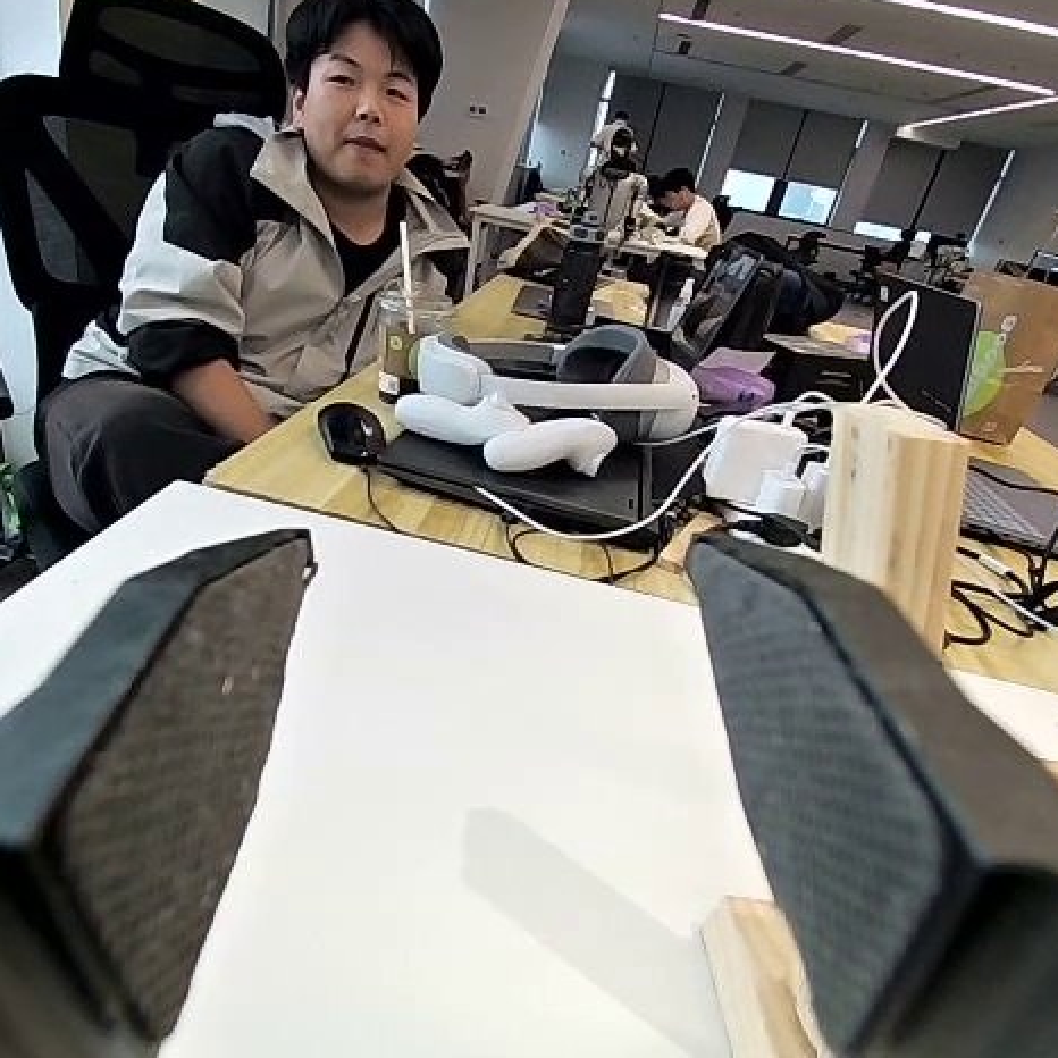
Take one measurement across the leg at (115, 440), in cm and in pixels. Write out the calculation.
Real span ~ 18.1 cm
Endpoints: (49, 474), (185, 406)
Apparent span = sqrt((185 - 49)**2 + (474 - 406)**2) = 152 px
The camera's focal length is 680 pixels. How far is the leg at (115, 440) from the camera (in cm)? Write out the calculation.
Depth = focal length * real span / apparent span = 680 * 18.1 / 152 = 81.0 cm
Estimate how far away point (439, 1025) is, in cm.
24.8
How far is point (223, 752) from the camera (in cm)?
7.3
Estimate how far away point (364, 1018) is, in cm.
24.5
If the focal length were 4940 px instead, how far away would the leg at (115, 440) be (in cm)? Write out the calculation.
Depth = focal length * real span / apparent span = 4940 * 18.1 / 152 = 588.2 cm
